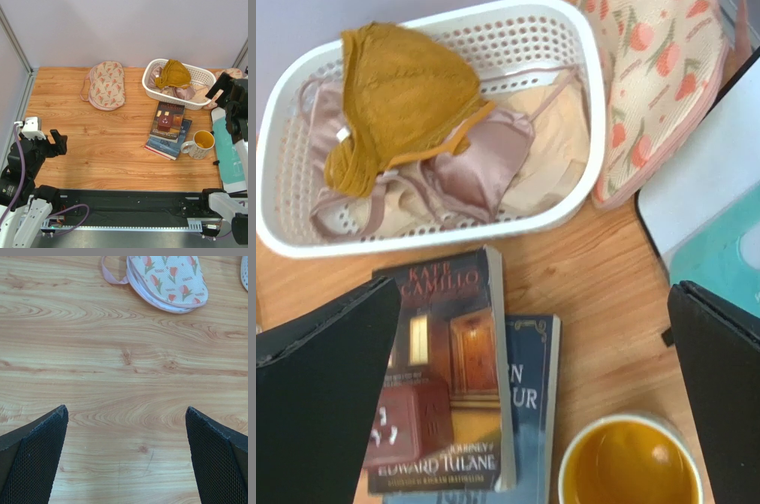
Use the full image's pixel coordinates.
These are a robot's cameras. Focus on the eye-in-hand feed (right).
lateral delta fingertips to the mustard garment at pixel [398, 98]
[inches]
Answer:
Left by 5 in
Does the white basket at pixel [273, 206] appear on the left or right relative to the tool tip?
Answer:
Left
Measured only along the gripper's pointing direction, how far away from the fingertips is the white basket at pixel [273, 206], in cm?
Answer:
Approximately 25 cm
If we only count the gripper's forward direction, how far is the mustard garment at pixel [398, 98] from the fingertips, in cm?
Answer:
Approximately 32 cm
